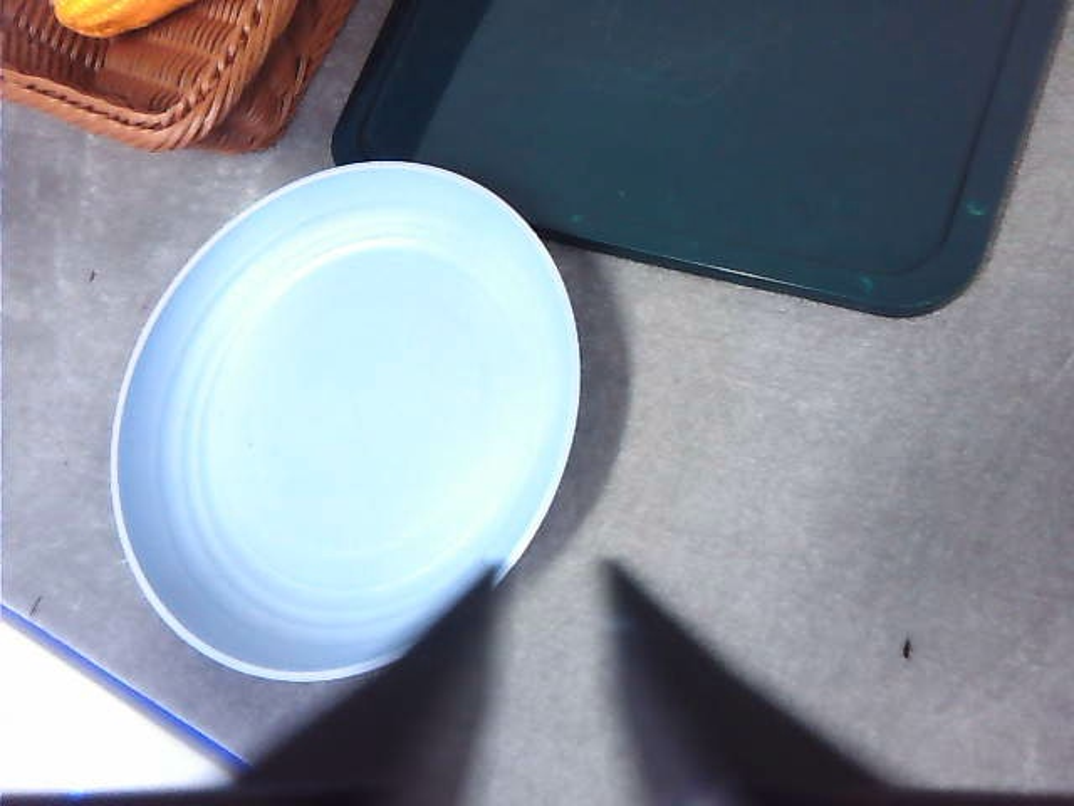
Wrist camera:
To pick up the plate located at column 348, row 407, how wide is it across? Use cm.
19.7 centimeters
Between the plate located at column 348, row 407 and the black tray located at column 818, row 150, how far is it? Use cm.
20.6 centimeters
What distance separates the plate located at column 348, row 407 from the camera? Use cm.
31.2 centimeters
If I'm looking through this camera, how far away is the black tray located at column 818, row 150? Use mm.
274 millimeters
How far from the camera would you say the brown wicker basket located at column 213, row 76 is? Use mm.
301 millimeters
